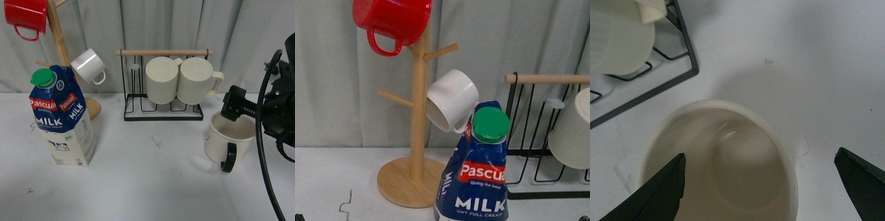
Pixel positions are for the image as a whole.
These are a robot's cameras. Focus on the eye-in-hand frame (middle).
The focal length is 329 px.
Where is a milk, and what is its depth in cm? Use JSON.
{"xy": [471, 194], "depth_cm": 29.2}
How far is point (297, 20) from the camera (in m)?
0.467
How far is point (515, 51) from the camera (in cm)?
52.1
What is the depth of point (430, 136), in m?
0.618
